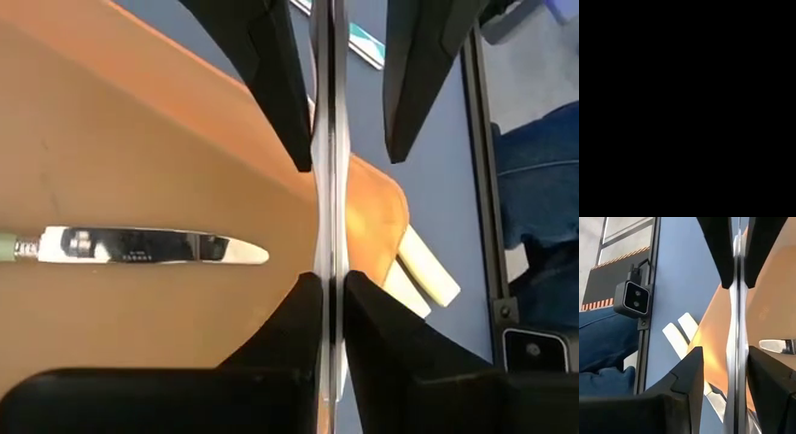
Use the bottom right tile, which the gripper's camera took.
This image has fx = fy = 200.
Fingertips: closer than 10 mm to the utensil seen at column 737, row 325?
nope

